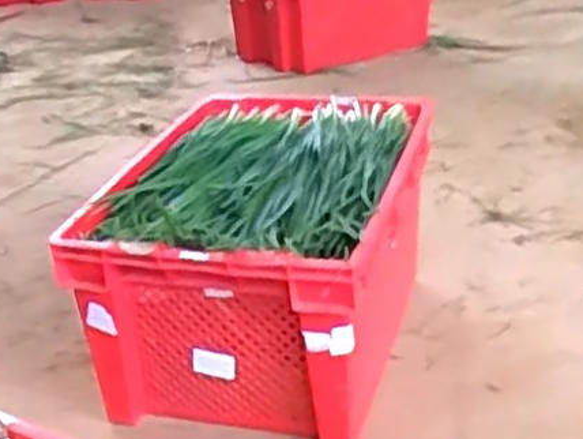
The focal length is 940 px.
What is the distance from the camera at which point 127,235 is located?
120.5 centimetres

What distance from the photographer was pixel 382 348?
1439 mm

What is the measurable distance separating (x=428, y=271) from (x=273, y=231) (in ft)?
1.987

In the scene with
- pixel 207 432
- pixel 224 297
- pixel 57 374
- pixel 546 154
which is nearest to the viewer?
pixel 224 297

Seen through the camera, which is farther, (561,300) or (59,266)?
(561,300)

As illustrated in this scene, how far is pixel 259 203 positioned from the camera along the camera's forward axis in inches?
52.19

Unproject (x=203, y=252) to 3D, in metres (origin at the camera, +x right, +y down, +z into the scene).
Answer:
(-0.111, 0.043, 1.180)

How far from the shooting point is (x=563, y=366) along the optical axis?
147.2 cm

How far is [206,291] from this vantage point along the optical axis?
1.231 m

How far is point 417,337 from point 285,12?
1.576 meters

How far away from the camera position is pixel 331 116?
1.586m

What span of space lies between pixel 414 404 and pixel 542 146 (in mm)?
1177

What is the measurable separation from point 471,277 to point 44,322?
0.792 meters

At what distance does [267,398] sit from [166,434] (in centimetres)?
15.9

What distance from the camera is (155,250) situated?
118.7cm

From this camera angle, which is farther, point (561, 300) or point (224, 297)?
point (561, 300)

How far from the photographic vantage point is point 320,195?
51.61 inches

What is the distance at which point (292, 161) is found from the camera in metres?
1.435

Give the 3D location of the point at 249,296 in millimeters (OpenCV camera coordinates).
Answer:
(-54, 99, 1201)

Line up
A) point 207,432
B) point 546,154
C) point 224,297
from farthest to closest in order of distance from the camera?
point 546,154 → point 207,432 → point 224,297

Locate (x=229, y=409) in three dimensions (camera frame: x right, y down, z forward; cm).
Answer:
(-9.1, 27.9, 136.3)

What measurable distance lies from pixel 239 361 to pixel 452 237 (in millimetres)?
749

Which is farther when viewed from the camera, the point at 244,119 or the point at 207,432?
the point at 244,119
